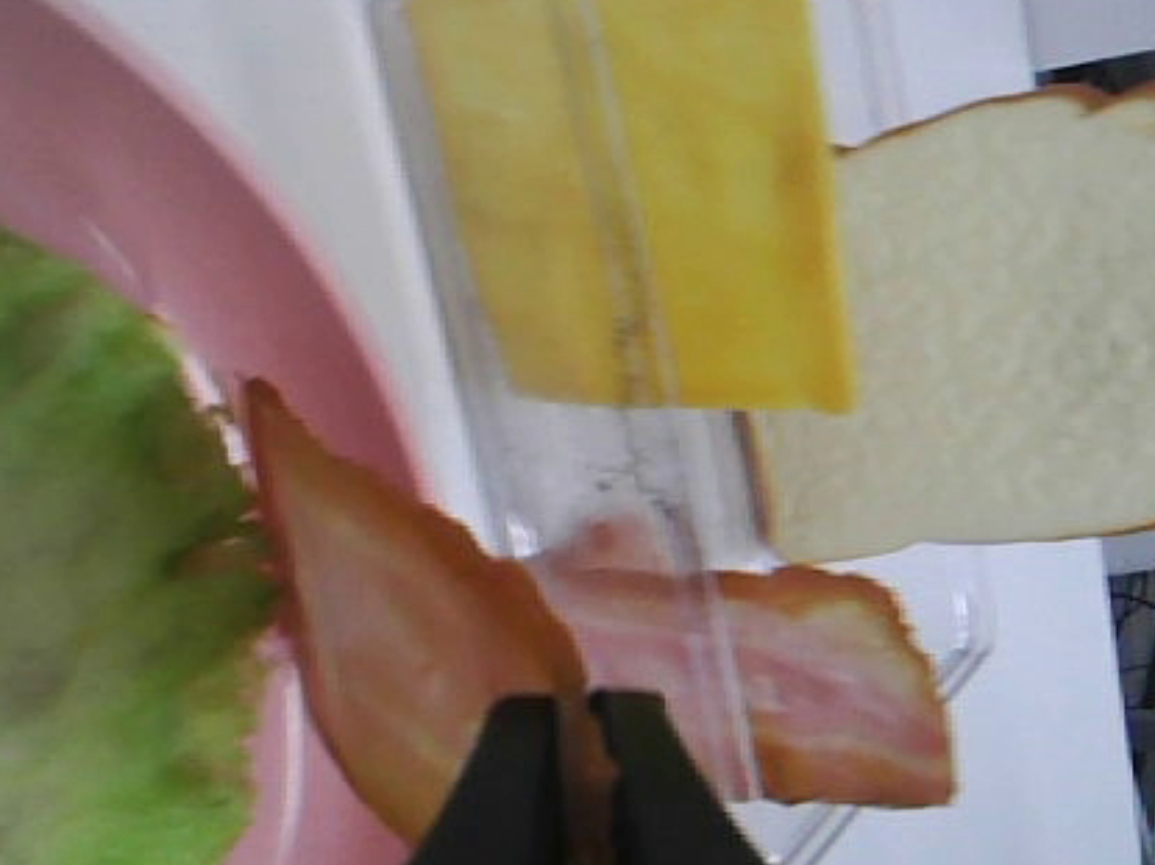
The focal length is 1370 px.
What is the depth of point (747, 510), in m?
0.355
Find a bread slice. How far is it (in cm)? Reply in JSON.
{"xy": [1089, 310], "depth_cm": 30.5}
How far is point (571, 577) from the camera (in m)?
0.273
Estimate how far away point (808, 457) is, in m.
0.346
